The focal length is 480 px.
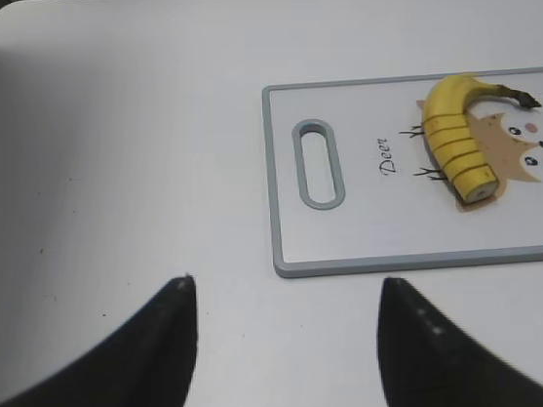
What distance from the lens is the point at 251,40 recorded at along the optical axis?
0.56 m

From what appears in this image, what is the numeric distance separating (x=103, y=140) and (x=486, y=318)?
1.223ft

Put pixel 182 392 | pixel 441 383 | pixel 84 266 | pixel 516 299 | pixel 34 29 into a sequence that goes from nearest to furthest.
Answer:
pixel 441 383
pixel 182 392
pixel 516 299
pixel 84 266
pixel 34 29

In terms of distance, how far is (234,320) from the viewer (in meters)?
0.36

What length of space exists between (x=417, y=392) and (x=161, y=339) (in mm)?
49

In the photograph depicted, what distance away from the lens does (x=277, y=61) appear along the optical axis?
21.22 inches

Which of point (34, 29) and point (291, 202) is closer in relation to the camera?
point (291, 202)

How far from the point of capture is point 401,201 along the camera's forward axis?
1.350 ft

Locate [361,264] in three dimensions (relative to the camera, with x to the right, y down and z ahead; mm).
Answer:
(70, 48, 375)

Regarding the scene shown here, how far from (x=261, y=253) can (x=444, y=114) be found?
20.9 centimetres

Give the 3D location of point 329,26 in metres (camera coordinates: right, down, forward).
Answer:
(0.070, -0.215, 0.575)

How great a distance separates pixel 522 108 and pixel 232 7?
363 millimetres

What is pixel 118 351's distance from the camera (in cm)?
8.4

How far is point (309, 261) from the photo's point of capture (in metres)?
0.38

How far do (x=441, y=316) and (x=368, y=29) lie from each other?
531mm

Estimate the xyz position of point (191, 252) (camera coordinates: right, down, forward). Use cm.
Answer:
(-6.5, 4.0, 39.3)

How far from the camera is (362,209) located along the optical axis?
1.338 feet

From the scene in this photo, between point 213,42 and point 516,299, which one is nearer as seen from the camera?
point 516,299

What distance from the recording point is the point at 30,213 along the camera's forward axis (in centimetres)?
42.1

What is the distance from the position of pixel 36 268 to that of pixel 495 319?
0.35 m

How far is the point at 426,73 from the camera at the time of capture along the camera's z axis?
0.52m

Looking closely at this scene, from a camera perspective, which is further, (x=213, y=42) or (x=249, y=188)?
(x=213, y=42)

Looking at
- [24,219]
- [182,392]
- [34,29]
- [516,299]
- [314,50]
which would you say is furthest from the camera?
[34,29]
